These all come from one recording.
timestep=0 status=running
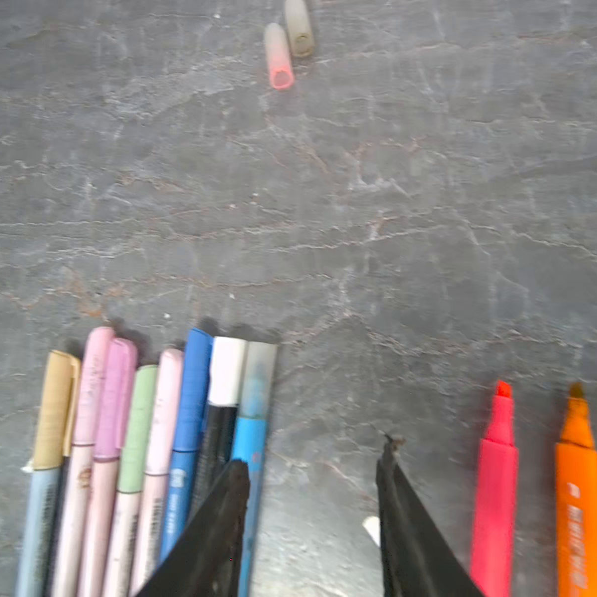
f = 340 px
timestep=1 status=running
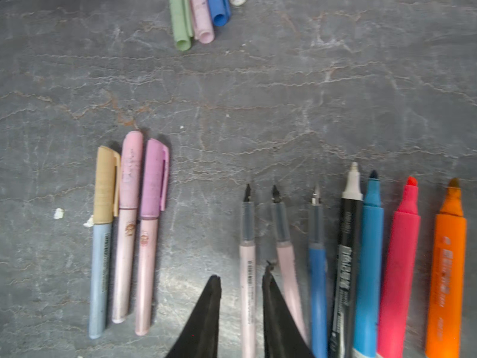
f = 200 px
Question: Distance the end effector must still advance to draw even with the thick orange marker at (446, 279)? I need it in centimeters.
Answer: roughly 3.1 cm

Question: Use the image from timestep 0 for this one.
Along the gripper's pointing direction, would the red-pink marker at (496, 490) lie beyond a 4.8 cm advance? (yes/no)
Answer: no

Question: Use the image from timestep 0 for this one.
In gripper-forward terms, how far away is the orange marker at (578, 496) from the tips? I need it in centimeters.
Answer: roughly 2.8 cm

